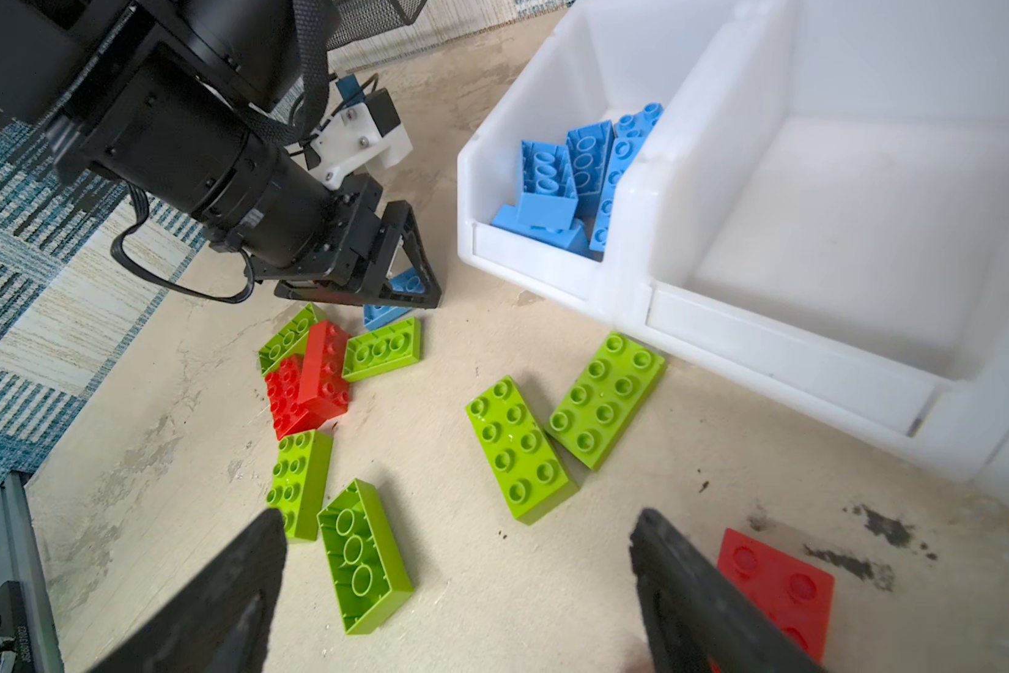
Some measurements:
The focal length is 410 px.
> Tell me if the green lego at pixel <537, 485> would slide into a 1.5 centimetres opening without touching the sides. Return a boolean.
False
> Hey, how wide's the blue studded rectangular brick at pixel <546, 207>, in cm? Just the number.
3.2
> Measure the green lego at pixel <537, 485> to the blue lego at pixel <570, 240>, straight line. Report lengths in cm. Just the number.
12.6
